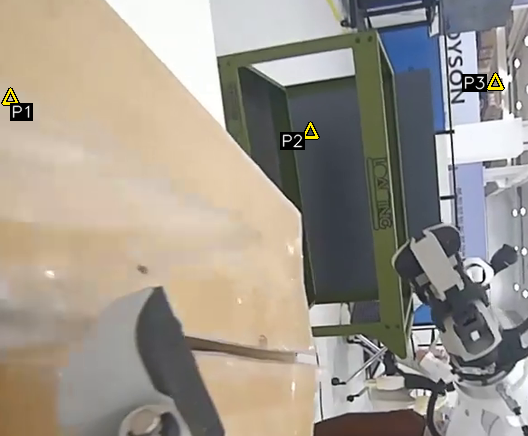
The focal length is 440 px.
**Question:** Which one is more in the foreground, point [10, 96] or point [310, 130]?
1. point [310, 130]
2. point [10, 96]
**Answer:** 2

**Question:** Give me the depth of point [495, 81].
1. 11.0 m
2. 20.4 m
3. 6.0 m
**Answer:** 3

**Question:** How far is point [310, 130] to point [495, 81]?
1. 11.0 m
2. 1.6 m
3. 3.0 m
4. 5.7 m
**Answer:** 4

